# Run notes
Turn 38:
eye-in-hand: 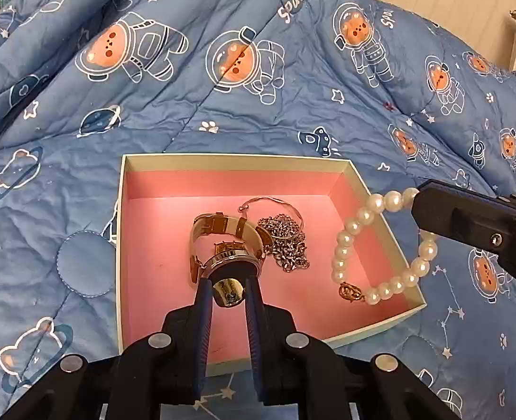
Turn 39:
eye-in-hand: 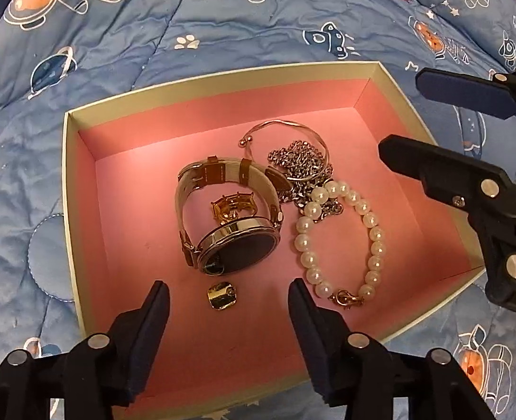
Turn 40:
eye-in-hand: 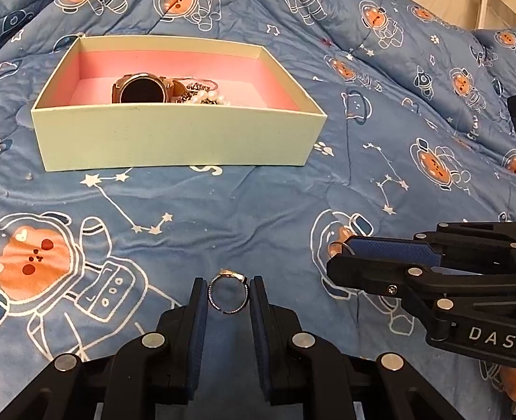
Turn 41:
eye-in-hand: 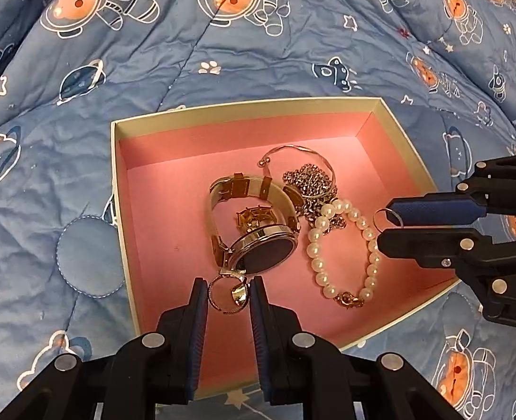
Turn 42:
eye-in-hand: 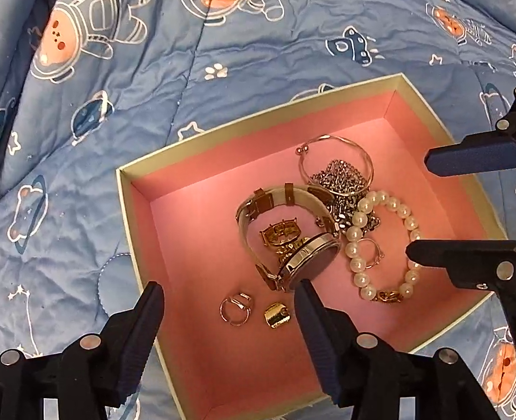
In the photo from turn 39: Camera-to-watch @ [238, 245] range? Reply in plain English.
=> From where the picture was taken, the watch @ [238, 245] is about 127 millimeters away.
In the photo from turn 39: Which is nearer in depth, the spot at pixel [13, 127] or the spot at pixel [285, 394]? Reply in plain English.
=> Of the spot at pixel [13, 127] and the spot at pixel [285, 394], the one in front from the camera's view is the spot at pixel [285, 394].
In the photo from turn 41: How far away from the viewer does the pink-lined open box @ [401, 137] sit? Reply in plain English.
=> The range from the camera to the pink-lined open box @ [401, 137] is 196 millimeters.
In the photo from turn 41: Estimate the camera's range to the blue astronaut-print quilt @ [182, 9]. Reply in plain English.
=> In camera coordinates, the blue astronaut-print quilt @ [182, 9] has a depth of 213 millimeters.
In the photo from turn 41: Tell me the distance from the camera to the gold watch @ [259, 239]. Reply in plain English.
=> Looking through the camera, the gold watch @ [259, 239] is about 145 millimeters away.
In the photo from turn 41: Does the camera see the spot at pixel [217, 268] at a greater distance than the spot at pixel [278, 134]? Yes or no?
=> no
